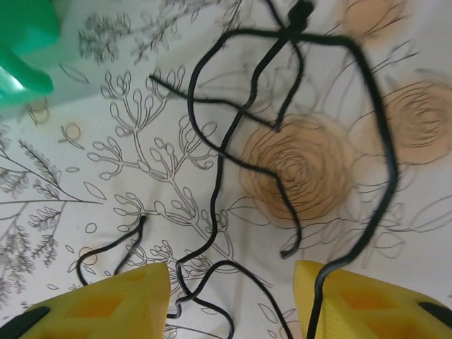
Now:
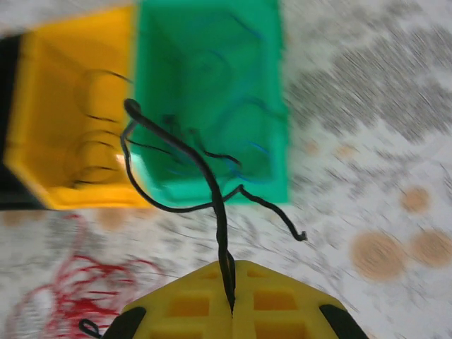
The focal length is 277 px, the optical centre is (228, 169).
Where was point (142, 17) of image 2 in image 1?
out of view
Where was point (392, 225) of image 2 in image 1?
[322, 90]
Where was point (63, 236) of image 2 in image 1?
out of view
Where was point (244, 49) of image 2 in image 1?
out of view
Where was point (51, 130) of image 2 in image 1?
out of view
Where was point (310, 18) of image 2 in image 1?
out of view
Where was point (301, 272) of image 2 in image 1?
[154, 233]
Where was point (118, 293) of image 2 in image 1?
out of view
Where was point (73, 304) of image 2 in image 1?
out of view
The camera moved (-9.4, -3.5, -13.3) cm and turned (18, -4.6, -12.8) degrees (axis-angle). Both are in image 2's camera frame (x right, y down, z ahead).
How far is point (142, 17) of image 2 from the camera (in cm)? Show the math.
In image 1: out of view, so can't triangulate
Estimated depth: about 23.4 cm
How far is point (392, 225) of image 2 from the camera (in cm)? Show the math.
In image 1: (322, 90)
Lens distortion: small
Without the rotation = (322, 90) rotated by (-18, 4.6, 12.8) degrees = (350, 203)
Disparity in x = 350 - 392 = -42 px
Pixels from centre = 350 - 228 = 122 px
Depth = (focal length * move right - pixels from centre * move ahead) / disparity = (277 * (-9.4) - 122 * (-13.3)) / (-42) = (-2603.8 - (-1622.6)) / (-42) = -981.2 / (-42) = 23.4 cm
